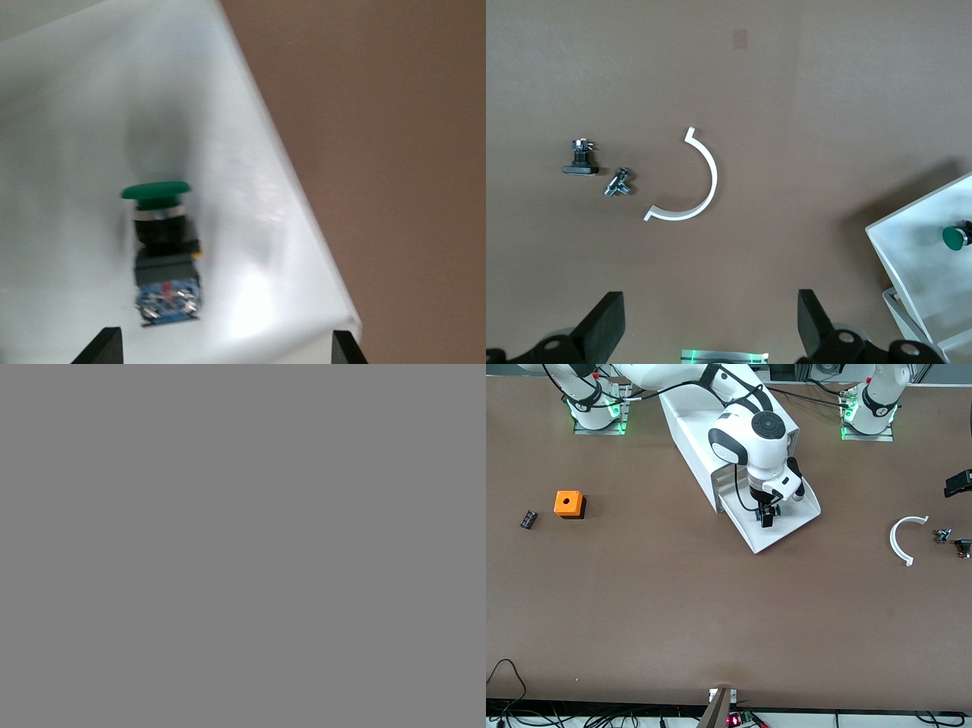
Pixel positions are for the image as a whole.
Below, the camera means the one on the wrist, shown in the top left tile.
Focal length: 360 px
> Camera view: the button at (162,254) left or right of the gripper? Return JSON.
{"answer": "left"}
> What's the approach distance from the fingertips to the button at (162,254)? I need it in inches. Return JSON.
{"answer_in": 1.6}
